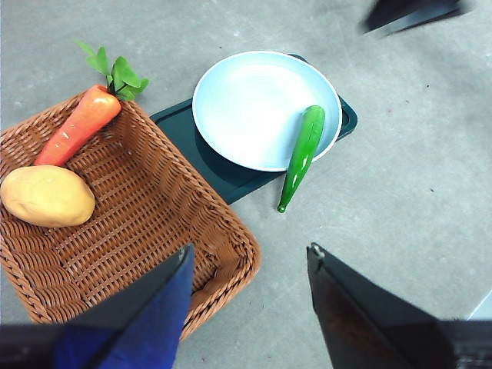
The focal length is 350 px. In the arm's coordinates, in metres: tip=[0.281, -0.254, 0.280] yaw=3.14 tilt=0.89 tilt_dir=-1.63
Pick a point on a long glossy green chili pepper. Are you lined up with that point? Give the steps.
Long glossy green chili pepper: at (313, 115)
Spot straight below the gripper: (236, 341)
Gap right in the image ≈ 0.096 m
Gap up in the image ≈ 0.265 m
Image right, in the arm's axes = (cos(yaw), sin(yaw)) = (cos(3.14), sin(3.14)) = (-1.000, 0.002)
Image up, in the arm's axes = (-sin(yaw), cos(yaw)) = (-0.002, -1.000)
Move = gap right * image right + gap up * image up = 0.096 * (-1.000, 0.002) + 0.265 * (-0.002, -1.000) = (-0.097, -0.265) m
Target = tip + move = (0.281, -0.254) + (-0.097, -0.265) = (0.184, -0.519) m
Length of the move = sqrt((-0.097)^2 + (-0.265)^2) = 0.282 m
Lined up (within 0.02 m)? 0.282 >= 0.02, so no
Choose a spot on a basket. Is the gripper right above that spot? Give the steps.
Basket: at (156, 207)
Spot straight below the gripper: (236, 341)
Gap right in the image ≈ -0.095 m
Gap up in the image ≈ 0.141 m
Image right, in the arm's axes = (cos(yaw), sin(yaw)) = (cos(3.14), sin(3.14)) = (-1.000, 0.002)
Image up, in the arm's axes = (-sin(yaw), cos(yaw)) = (-0.002, -1.000)
Move = gap right * image right + gap up * image up = -0.095 * (-1.000, 0.002) + 0.141 * (-0.002, -1.000) = (0.095, -0.141) m
Target = tip + move = (0.281, -0.254) + (0.095, -0.141) = (0.376, -0.395) m
Length of the move = sqrt(0.095^2 + (-0.141)^2) = 0.170 m
Lined up (within 0.02 m)? 0.170 >= 0.02, so no
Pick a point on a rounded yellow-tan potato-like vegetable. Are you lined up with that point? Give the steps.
Rounded yellow-tan potato-like vegetable: at (44, 195)
Spot straight below the gripper: (236, 341)
Gap right in the image ≈ -0.190 m
Gap up in the image ≈ 0.123 m
Image right, in the arm's axes = (cos(yaw), sin(yaw)) = (cos(3.14), sin(3.14)) = (-1.000, 0.002)
Image up, in the arm's axes = (-sin(yaw), cos(yaw)) = (-0.002, -1.000)
Move = gap right * image right + gap up * image up = -0.190 * (-1.000, 0.002) + 0.123 * (-0.002, -1.000) = (0.190, -0.123) m
Target = tip + move = (0.281, -0.254) + (0.190, -0.123) = (0.471, -0.377) m
Length of the move = sqrt(0.190^2 + (-0.123)^2) = 0.226 m
Lined up (within 0.02 m)? 0.226 >= 0.02, so no
